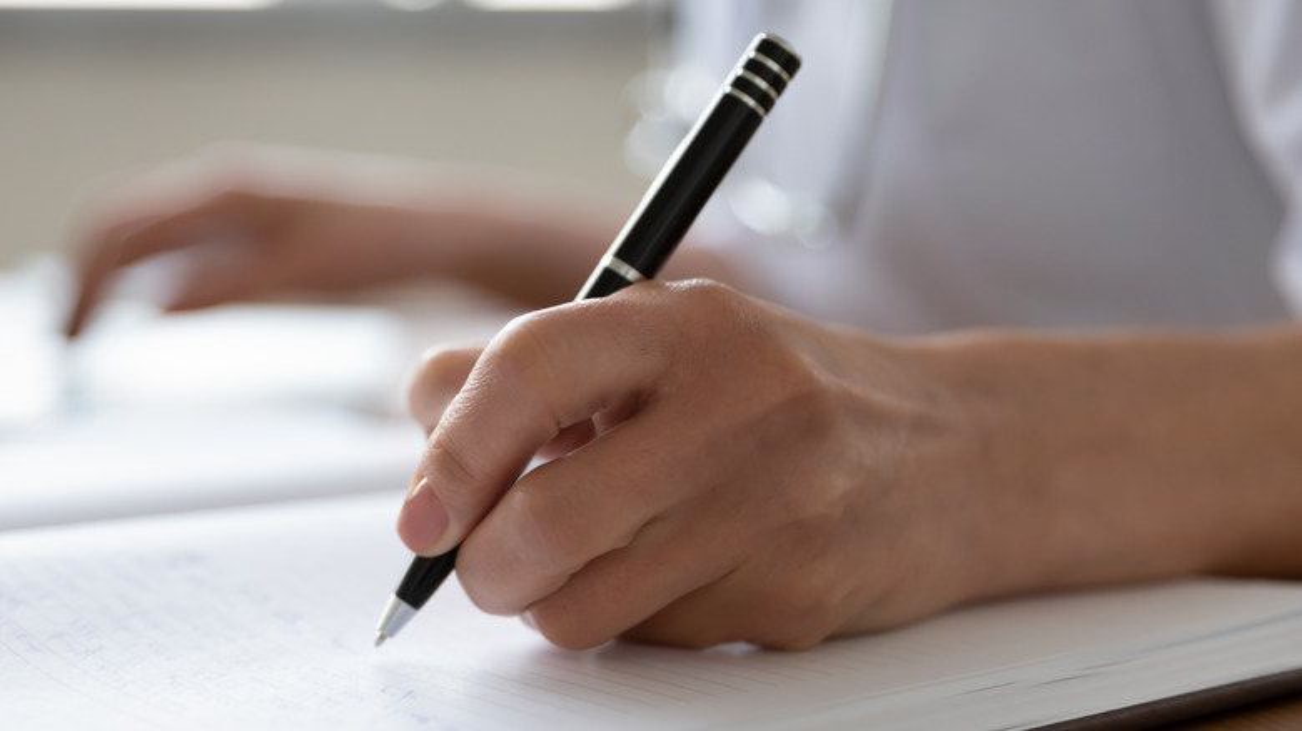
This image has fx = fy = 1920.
How far is the black pen at 651,234 from me, looking through this camera? Tell me briefly.
0.353 m from the camera.
Give me the range from the camera to the point at 965,394. Tell me briefly.
Looks like 0.388 m.
Find the distance between the point at 474,449 and the camera. Tell me briefly.
Approximately 0.332 m.
I'd like the distance from the camera to the point at 738,311. Tell me briefly.
Estimated at 0.342 m.
Report the point-to-point distance between the point at 828,569 and the black pen at 651,234. Tell me briefly.
Around 0.070 m, point to point.
depth from camera for the point at 828,569
Tell me briefly.
Around 0.354 m.
